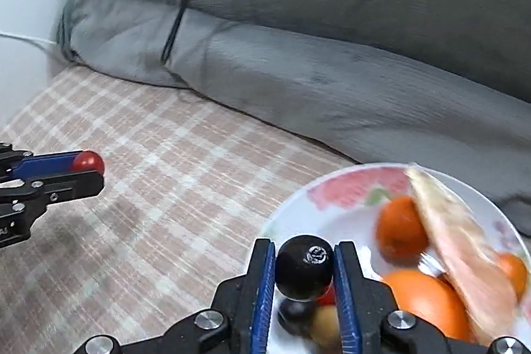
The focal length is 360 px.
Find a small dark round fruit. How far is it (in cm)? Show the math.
Pixel: (304, 259)
Opposite edges: (304, 235), (304, 301)
Size in the image = 301 - 235 = 66 px
Actual size ≈ 2.4 cm
Depth = focal length × actual size / size in the image = 360 × 2.4 / 66 = 13.1 cm
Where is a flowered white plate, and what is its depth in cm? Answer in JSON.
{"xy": [336, 206], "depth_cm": 23.7}
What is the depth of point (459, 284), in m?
0.144
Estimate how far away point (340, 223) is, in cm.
23.6
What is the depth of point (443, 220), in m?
0.175
